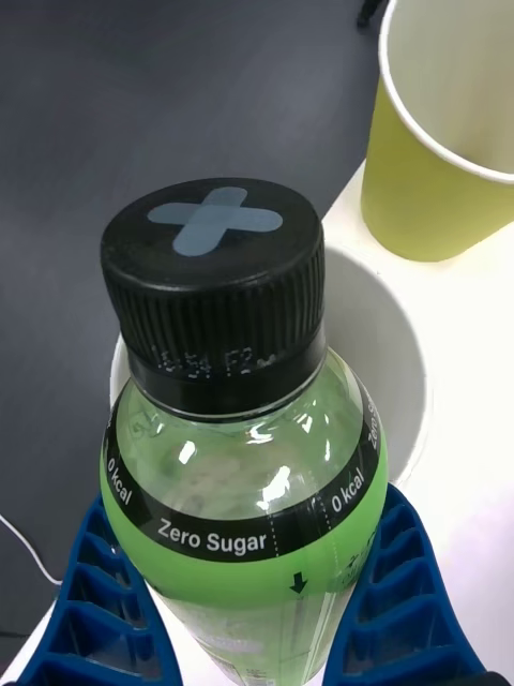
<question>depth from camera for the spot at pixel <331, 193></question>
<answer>Close to 1.33 m.</answer>
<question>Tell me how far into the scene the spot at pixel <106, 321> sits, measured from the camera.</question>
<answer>1.30 m, roughly.</answer>
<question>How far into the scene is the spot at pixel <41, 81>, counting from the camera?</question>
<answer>I'd estimate 1.43 m.</answer>
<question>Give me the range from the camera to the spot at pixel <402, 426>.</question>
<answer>Roughly 0.28 m from the viewpoint.</answer>
